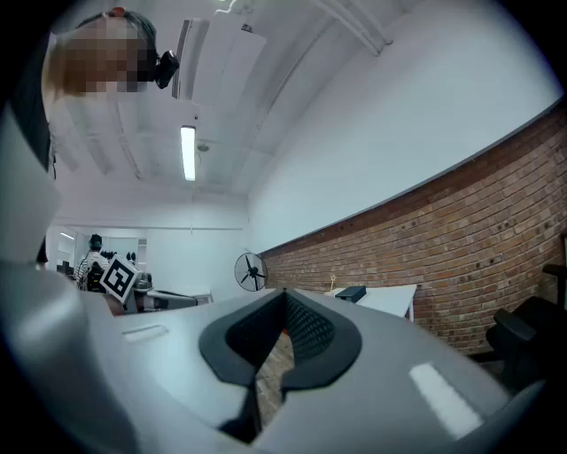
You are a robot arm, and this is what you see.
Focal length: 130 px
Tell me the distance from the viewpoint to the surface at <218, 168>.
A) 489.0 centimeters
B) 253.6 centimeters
B)
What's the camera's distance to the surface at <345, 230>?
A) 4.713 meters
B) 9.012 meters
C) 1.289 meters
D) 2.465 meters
C)
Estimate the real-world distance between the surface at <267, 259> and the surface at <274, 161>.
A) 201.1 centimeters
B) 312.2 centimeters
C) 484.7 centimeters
A)
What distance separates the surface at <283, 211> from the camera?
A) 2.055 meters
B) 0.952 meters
A)
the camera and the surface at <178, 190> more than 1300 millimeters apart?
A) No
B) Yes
B)
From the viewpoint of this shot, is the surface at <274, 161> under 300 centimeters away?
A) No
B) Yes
B)
